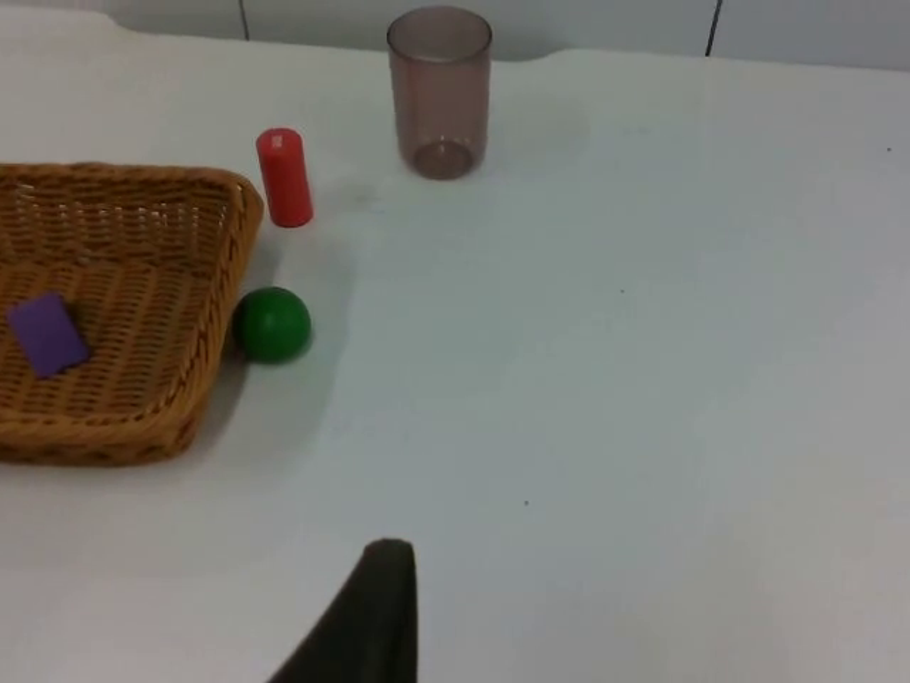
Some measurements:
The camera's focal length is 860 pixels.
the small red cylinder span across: 2.8 cm
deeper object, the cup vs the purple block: The cup
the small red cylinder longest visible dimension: 6.6 cm
